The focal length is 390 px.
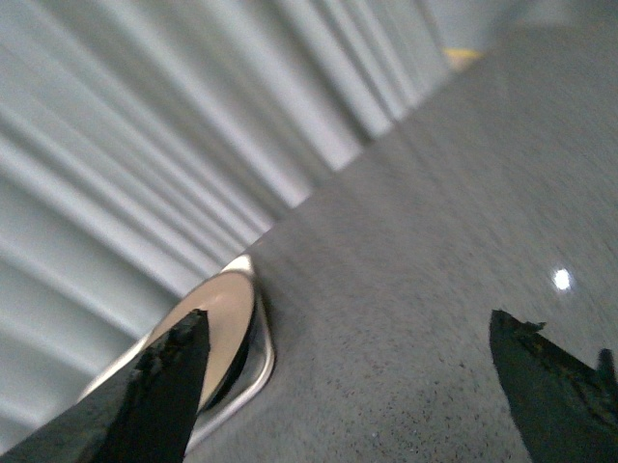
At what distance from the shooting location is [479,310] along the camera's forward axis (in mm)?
282

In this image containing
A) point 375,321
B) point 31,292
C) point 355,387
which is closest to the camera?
point 355,387

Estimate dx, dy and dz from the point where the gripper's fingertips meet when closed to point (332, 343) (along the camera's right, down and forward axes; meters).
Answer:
(0.014, 0.078, 0.259)

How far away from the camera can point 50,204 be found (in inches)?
20.98

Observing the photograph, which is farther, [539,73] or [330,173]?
[330,173]

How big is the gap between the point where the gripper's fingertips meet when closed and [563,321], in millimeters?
208

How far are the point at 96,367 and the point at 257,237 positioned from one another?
1.220 ft

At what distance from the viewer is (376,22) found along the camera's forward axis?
0.530 meters

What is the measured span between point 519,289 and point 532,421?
0.215 m

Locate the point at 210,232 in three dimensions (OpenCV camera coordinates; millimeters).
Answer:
(-155, -5, 607)

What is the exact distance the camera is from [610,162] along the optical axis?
0.947 feet

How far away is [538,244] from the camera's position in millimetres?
285

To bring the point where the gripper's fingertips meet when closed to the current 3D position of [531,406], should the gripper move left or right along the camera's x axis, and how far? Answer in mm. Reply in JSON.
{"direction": "right", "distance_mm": 40}

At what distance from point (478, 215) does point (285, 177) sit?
32.5 cm

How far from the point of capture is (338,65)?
544mm

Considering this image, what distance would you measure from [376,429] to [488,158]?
275mm

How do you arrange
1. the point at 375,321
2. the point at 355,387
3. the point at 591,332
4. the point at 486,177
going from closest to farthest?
the point at 591,332
the point at 355,387
the point at 375,321
the point at 486,177

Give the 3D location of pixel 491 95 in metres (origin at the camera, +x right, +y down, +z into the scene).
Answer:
(0.213, -0.164, 0.446)

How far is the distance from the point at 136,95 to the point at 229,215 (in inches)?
8.20

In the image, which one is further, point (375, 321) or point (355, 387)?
point (375, 321)

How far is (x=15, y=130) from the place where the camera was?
485mm

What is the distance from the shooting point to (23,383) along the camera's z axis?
26.65 inches

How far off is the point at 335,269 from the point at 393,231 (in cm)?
7.7

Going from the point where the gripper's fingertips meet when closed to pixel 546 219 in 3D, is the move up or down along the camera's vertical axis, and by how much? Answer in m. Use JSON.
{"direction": "up", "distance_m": 0.035}

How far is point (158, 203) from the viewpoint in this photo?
566 millimetres

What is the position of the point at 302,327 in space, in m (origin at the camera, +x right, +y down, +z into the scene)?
(-0.007, 0.095, 0.401)

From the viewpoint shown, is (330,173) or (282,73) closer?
(282,73)
